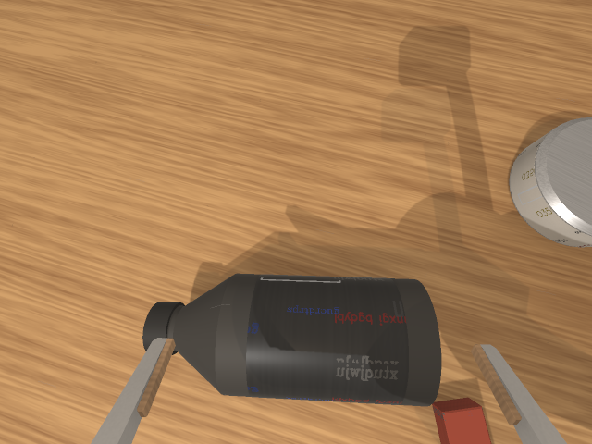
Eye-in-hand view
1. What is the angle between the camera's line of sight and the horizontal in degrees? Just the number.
76
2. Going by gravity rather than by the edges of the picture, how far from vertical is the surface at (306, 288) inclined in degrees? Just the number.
39
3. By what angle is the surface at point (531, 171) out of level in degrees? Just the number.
89
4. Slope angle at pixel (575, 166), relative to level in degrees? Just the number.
0
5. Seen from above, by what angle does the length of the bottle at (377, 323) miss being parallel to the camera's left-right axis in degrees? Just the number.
2
